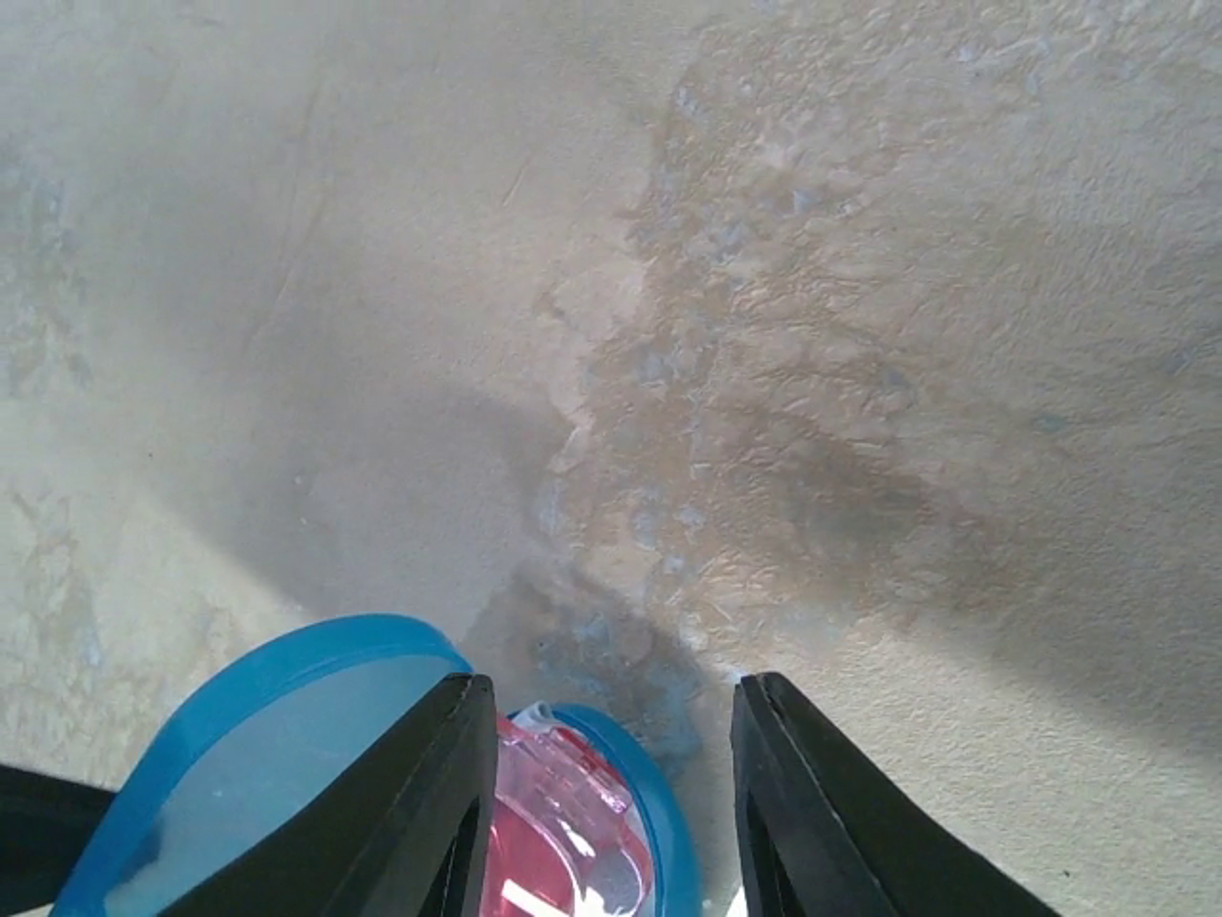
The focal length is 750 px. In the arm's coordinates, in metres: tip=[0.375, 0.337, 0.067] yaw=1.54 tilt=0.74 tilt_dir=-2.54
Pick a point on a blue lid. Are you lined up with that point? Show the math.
Blue lid: pixel (256, 744)
Going straight down, the gripper lands at: (754, 659)
Gap right in the image ≈ -0.060 m
Gap up in the image ≈ -0.010 m
Image right, in the arm's axes = (cos(yaw), sin(yaw)) = (cos(1.54), sin(1.54)) = (0.031, 1.000)
Image up, in the arm's axes = (-sin(yaw), cos(yaw)) = (-1.000, 0.031)
Move = gap right × image right + gap up × image up = -0.060 × (0.031, 1.000) + (-0.010) × (-1.000, 0.031) = (0.008, -0.060) m
Target = tip + move = (0.375, 0.337) + (0.008, -0.060) = (0.383, 0.277) m
Distance to move = √(0.008² + (-0.060)²) = 0.061 m
Lined up (within 0.02 m)? 0.061 ≥ 0.02, so no
